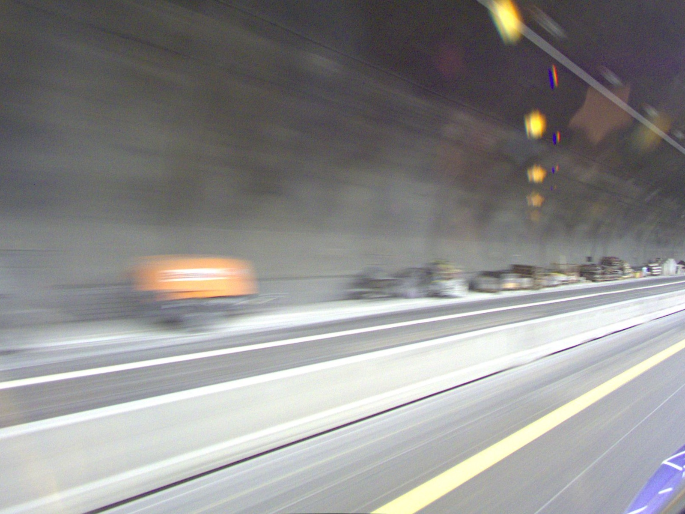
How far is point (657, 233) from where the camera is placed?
3712 cm

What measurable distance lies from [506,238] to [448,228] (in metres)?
4.70

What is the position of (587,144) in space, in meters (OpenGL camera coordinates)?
(11.04, 4.87, -19.29)

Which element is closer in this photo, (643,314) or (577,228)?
(643,314)

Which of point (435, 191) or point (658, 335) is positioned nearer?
point (658, 335)

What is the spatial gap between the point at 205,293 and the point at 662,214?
128 ft

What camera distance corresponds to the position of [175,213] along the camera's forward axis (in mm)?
10038

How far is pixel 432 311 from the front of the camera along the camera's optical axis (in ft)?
37.3

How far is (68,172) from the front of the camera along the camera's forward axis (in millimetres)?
8439

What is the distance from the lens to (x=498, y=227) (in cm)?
1972

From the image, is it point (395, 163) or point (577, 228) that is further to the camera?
point (577, 228)

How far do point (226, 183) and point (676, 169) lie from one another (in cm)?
2978

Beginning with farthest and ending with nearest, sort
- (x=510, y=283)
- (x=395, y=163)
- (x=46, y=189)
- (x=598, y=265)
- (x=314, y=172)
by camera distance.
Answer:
(x=598, y=265) > (x=510, y=283) > (x=395, y=163) > (x=314, y=172) > (x=46, y=189)

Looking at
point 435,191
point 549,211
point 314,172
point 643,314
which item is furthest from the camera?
point 549,211

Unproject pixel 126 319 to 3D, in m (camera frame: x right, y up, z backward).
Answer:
(-4.48, -1.25, -8.76)

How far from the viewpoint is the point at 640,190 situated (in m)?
27.9

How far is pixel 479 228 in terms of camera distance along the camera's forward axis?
18.7 meters

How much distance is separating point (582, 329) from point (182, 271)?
714 cm

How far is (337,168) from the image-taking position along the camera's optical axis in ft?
41.4

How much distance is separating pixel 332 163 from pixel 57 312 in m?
7.73

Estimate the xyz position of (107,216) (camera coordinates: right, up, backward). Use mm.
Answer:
(-5070, 838, -9066)

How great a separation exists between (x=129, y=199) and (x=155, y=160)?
1.00m

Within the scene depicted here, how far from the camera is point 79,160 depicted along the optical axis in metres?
8.51
